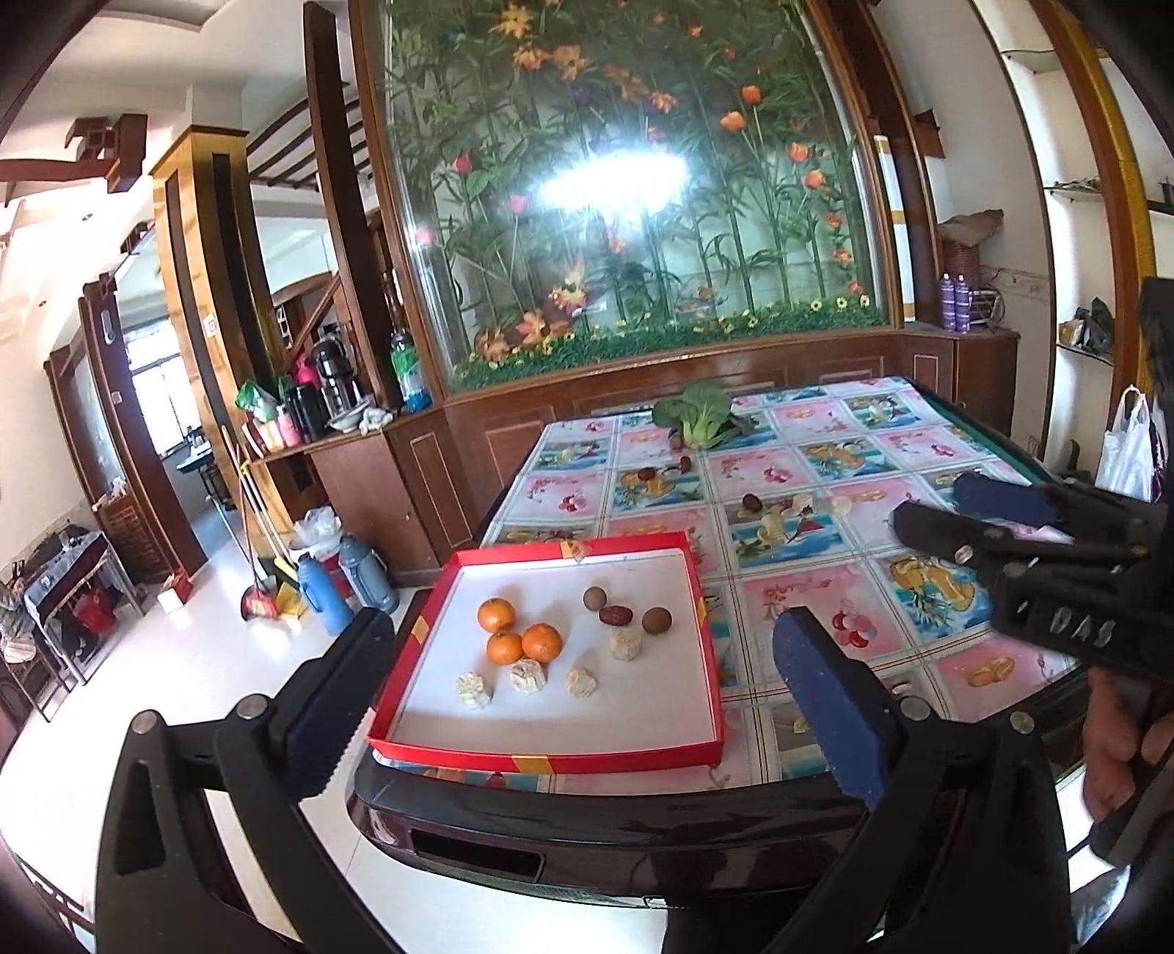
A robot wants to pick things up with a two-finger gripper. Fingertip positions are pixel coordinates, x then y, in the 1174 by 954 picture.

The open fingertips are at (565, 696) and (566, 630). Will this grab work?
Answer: No

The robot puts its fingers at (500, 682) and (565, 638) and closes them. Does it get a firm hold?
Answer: Yes

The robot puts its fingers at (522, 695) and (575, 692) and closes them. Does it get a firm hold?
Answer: No

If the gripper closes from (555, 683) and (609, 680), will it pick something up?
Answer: Yes

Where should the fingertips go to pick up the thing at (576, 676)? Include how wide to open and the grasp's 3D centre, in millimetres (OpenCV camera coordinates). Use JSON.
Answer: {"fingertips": [[554, 684], [610, 680]], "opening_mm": 46, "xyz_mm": [0, 160, 340]}

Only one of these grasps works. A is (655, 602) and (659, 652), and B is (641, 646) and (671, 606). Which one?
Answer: A

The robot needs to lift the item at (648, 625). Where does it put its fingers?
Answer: [[649, 606], [666, 647]]

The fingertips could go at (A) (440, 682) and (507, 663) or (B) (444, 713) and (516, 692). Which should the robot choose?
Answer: B

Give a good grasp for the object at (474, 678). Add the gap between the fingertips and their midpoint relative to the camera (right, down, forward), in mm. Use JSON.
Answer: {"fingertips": [[453, 710], [502, 686]], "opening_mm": 46, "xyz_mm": [-86, 176, 335]}

